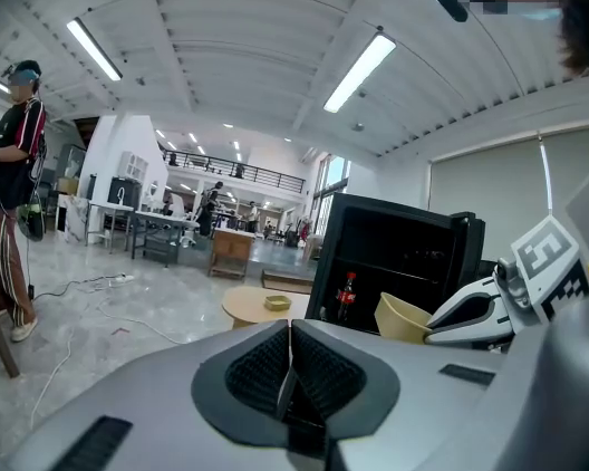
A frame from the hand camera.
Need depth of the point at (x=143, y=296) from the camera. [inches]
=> 50.3 in
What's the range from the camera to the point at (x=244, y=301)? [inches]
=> 37.7 in
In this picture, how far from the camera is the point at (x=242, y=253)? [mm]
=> 2467 mm
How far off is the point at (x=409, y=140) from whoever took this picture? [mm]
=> 2350 mm
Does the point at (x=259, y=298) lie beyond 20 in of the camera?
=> yes
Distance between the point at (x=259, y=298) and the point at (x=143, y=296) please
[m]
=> 1.299 m
